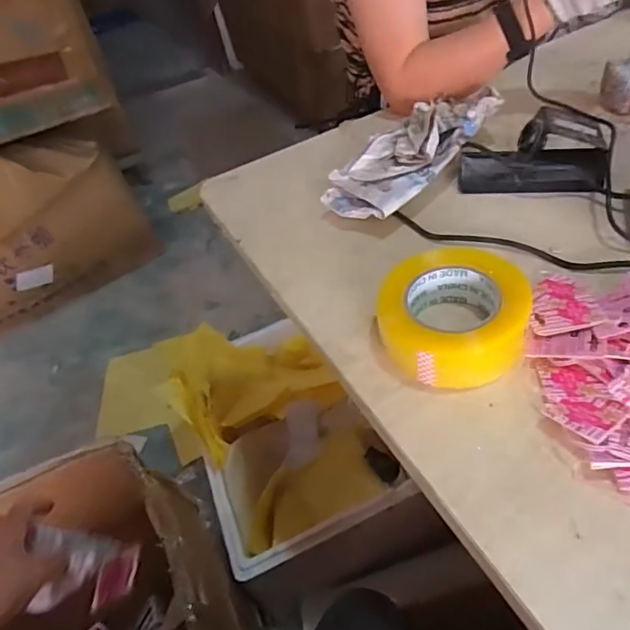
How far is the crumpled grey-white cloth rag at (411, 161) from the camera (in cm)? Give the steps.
Opposite edges: (337, 215), (488, 88)
Actual span across the view ≈ 25.0 cm
Apparent span = √((488 − 337)² + (215 − 88)²) = 197 px
Focal length ≈ 530 px
Distance = focal length × actual span ÷ apparent span = 530 × 25.0 ÷ 197 = 67.3 cm
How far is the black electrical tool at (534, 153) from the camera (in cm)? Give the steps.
Opposite edges: (462, 149), (609, 149)
Actual span across the view ≈ 17.3 cm
Apparent span = 609 − 462 = 147 px
Distance = focal length × actual span ÷ apparent span = 530 × 17.3 ÷ 147 = 62.4 cm
